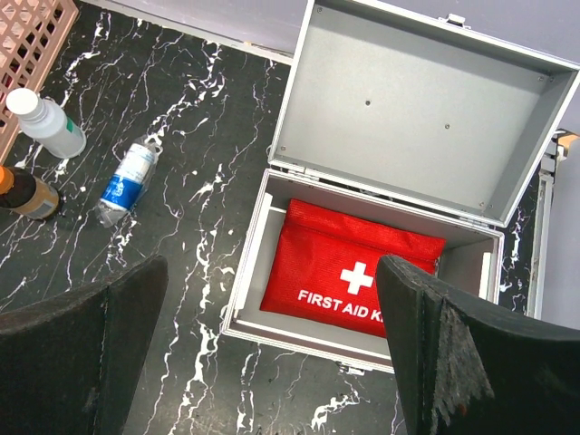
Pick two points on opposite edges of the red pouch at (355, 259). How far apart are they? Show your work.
Actual size: about 12.6 cm
Edges: (338, 326), (366, 221)
Size in the image = sqrt((366 - 338)^2 + (326 - 221)^2) = 109 px
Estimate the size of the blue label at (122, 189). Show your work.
Actual size: about 3.3 cm
Edges: (116, 204), (127, 178)
Size in the image = sqrt((127 - 116)^2 + (204 - 178)^2) = 28 px
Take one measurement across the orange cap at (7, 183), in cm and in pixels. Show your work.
Actual size: about 2.2 cm
Edges: (7, 169), (7, 191)
Size in the image = 191 - 169 = 22 px
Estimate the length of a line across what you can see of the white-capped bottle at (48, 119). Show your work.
Actual size: about 4.4 cm
Edges: (31, 137), (60, 108)
Size in the image = sqrt((60 - 31)^2 + (137 - 108)^2) = 41 px
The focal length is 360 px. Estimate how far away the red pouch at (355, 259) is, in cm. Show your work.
Depth = focal length * actual size / size in the image = 360 * 12.6 / 109 = 41.6 cm
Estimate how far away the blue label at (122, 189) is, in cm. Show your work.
Depth = focal length * actual size / size in the image = 360 * 3.3 / 28 = 42.4 cm
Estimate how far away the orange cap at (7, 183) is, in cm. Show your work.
Depth = focal length * actual size / size in the image = 360 * 2.2 / 22 = 36.0 cm
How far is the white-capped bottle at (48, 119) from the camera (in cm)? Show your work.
Depth = focal length * actual size / size in the image = 360 * 4.4 / 41 = 38.6 cm
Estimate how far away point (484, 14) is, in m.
0.405
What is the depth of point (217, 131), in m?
0.475
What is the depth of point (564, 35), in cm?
40.6
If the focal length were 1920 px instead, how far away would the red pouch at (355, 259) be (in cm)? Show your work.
Depth = focal length * actual size / size in the image = 1920 * 12.6 / 109 = 221.9 cm
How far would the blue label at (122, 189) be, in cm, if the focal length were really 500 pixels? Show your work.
Depth = focal length * actual size / size in the image = 500 * 3.3 / 28 = 58.9 cm
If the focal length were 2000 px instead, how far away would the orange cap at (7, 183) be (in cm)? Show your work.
Depth = focal length * actual size / size in the image = 2000 * 2.2 / 22 = 200.0 cm
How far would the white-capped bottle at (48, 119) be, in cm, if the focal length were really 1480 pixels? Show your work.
Depth = focal length * actual size / size in the image = 1480 * 4.4 / 41 = 158.8 cm
